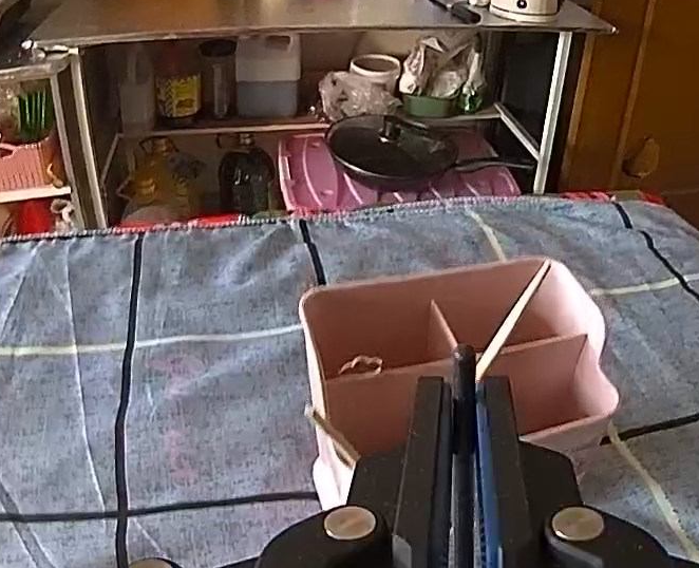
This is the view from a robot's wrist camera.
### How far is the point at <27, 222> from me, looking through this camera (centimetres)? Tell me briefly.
I'd say 147.3 cm.

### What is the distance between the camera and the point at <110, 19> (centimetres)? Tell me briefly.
It's 117.2 cm away.

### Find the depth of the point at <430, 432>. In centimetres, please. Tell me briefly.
The camera is 10.5 cm from the point at <430, 432>.

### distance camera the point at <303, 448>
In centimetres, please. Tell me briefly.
Depth: 41.7 cm.

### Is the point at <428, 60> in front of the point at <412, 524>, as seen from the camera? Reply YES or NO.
NO.

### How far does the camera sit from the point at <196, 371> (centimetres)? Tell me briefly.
Depth: 47.1 cm.

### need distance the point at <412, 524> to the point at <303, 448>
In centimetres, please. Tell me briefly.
Looks like 34.3 cm.

